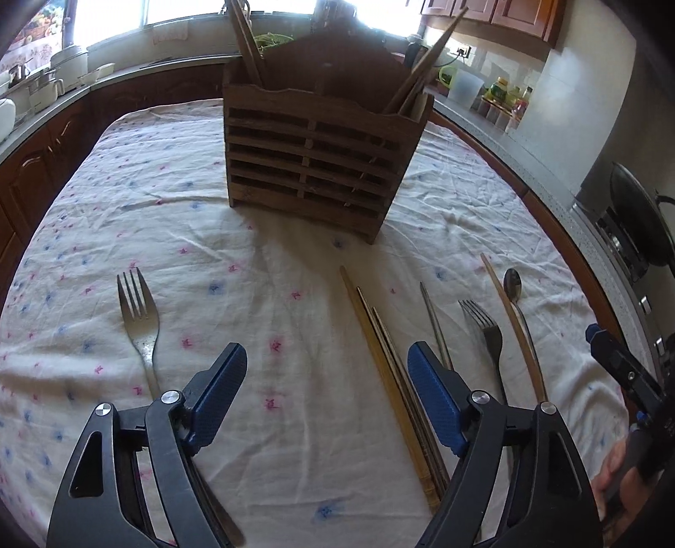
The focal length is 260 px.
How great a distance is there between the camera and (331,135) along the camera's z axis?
16.3cm

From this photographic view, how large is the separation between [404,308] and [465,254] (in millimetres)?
117

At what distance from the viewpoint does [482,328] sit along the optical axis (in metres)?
0.195

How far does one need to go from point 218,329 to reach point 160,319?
0.143 feet

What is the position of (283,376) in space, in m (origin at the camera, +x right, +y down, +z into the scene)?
(-0.025, 0.060, 0.147)

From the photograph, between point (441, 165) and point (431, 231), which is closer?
point (431, 231)

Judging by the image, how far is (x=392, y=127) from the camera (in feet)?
0.489

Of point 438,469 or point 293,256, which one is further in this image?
point 293,256

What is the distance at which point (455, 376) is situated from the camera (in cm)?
8.2

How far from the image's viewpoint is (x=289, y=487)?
10.6cm

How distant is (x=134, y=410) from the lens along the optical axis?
6.1cm

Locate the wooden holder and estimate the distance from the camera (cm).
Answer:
(321, 160), 18.4 cm

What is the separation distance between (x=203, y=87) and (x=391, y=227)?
1.140 meters

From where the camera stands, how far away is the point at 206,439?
66 mm

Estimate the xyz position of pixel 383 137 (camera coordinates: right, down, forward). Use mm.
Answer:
(40, -95, 156)

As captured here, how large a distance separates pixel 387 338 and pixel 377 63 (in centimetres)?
22.1

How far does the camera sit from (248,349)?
15.3 centimetres

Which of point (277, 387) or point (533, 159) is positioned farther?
point (533, 159)
